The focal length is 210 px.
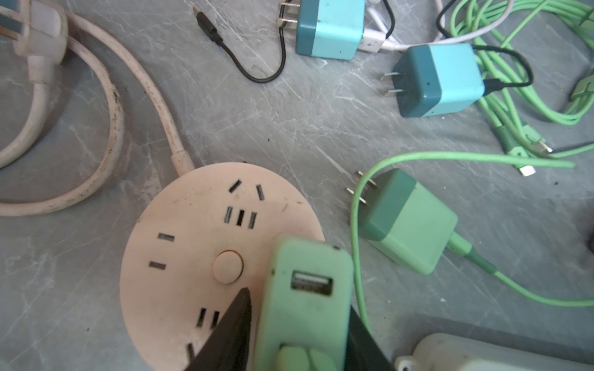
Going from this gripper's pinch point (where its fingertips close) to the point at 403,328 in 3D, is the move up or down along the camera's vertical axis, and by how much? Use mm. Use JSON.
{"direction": "down", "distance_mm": 37}

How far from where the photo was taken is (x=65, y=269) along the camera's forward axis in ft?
0.402

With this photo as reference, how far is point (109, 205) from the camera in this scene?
13.1cm

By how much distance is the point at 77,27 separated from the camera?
0.143 m

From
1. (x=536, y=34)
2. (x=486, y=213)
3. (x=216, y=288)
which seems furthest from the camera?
(x=536, y=34)

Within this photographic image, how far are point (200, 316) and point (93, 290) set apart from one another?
0.076 metres

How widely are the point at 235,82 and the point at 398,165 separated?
0.132 meters

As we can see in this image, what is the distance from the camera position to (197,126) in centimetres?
14.5

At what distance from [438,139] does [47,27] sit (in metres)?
0.262

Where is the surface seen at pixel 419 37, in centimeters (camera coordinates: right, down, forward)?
(10.9, -11.1, 17.5)

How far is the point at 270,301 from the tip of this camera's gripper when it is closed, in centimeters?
3.9

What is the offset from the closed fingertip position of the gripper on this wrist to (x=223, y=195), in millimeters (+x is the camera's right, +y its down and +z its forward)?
(-34, -42, 15)

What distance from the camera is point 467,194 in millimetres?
150

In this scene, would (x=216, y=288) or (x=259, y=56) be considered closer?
(x=216, y=288)

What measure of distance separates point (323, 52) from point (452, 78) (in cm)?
8.7

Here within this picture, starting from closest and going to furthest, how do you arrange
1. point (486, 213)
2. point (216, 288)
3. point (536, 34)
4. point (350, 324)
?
point (350, 324) < point (216, 288) < point (486, 213) < point (536, 34)

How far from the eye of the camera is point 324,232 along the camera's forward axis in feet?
0.451

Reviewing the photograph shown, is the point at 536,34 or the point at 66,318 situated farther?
the point at 536,34

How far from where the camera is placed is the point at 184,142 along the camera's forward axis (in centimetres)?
14.2

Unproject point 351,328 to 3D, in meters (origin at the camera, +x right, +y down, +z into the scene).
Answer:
(0.020, 0.046, 0.068)

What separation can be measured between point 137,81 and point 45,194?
8.9 cm

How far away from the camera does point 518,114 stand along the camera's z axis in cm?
16.6

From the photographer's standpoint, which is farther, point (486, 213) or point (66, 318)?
point (486, 213)

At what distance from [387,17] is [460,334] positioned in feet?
0.742

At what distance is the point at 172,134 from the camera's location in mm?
133

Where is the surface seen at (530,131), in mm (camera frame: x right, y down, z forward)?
(176, -32, 153)

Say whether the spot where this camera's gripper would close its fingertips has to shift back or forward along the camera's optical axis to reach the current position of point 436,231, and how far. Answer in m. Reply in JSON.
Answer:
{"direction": "forward", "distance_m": 0.022}
